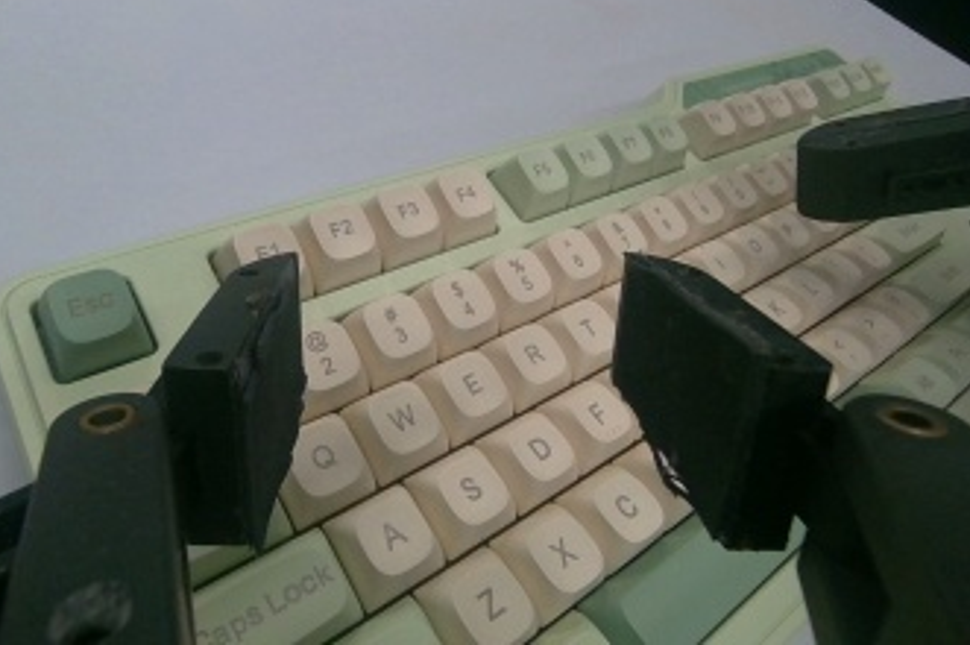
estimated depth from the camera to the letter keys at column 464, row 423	13.6 cm
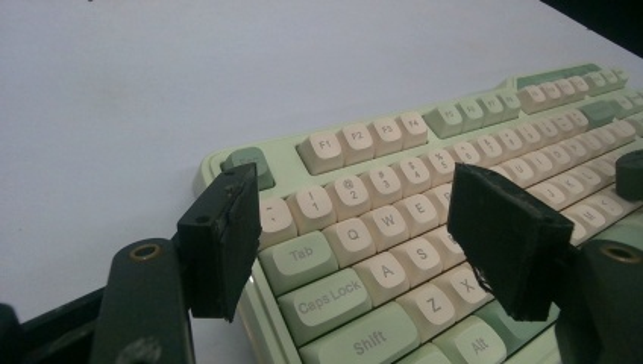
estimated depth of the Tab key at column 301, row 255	12.5 cm
